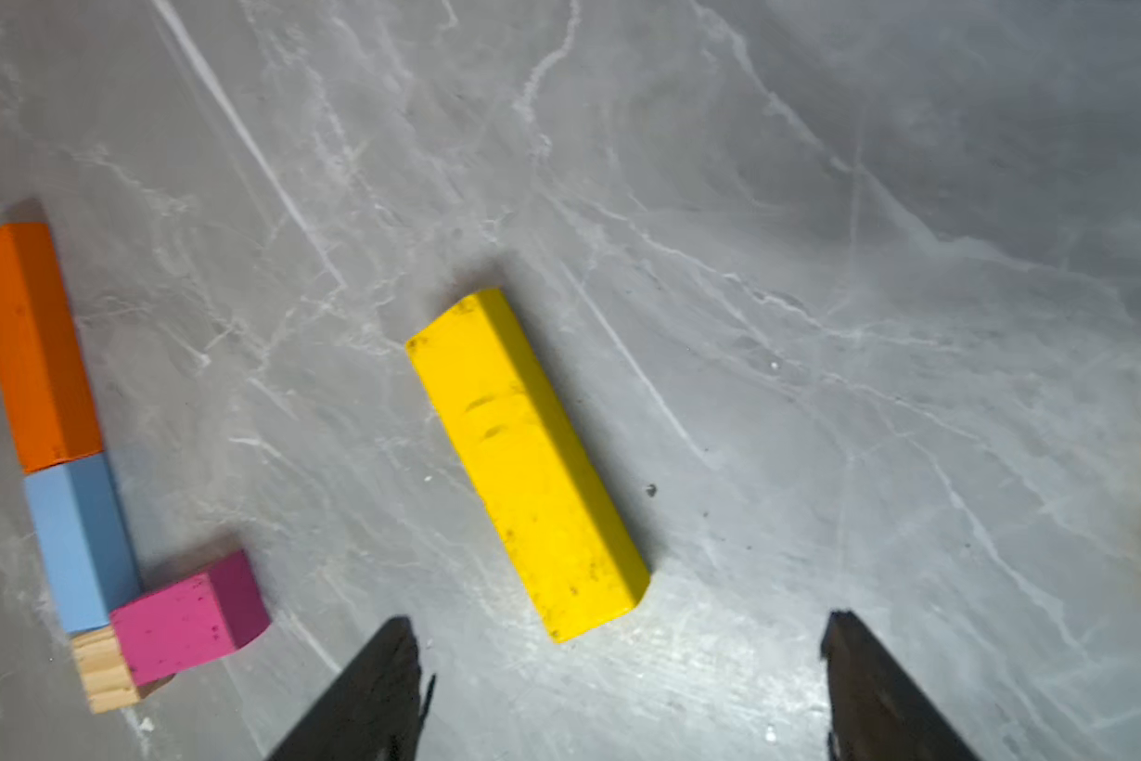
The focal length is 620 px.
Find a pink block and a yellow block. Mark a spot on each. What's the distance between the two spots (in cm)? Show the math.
Pink block: pixel (181, 627), depth ≈ 22.3 cm
Yellow block: pixel (527, 465), depth ≈ 17.1 cm
Difference in the image plane ≈ 14.8 cm
Depth difference = 22.3 - 17.1 = 5.2 cm
Straight-line distance = √(difference in the image plane² + depth difference²) = √(14.8² + 5.2²) = 15.7 cm
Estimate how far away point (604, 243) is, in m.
0.175
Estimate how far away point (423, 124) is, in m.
0.191
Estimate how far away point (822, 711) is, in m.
0.165
